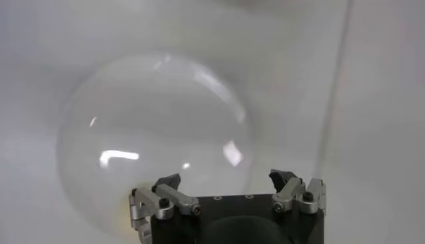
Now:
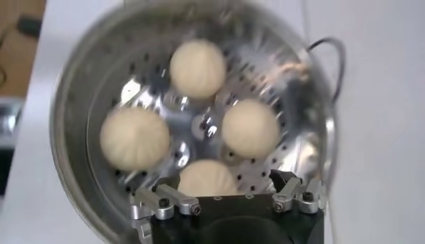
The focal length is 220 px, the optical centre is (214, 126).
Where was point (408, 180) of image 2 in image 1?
out of view
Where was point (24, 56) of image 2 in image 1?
out of view
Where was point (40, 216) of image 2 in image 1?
out of view
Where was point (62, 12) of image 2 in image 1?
out of view
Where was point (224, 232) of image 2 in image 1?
on the gripper
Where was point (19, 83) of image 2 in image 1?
out of view
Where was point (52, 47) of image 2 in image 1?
out of view
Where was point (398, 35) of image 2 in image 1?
out of view
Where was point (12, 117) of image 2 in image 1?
out of view
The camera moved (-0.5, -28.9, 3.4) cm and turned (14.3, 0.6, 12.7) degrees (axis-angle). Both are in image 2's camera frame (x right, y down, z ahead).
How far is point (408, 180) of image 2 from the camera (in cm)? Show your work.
Same point in image 1: out of view, so can't triangulate
Depth by eye ≈ 49.6 cm
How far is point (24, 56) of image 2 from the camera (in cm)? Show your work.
Same point in image 1: out of view, so can't triangulate
Depth by eye ≈ 112.1 cm
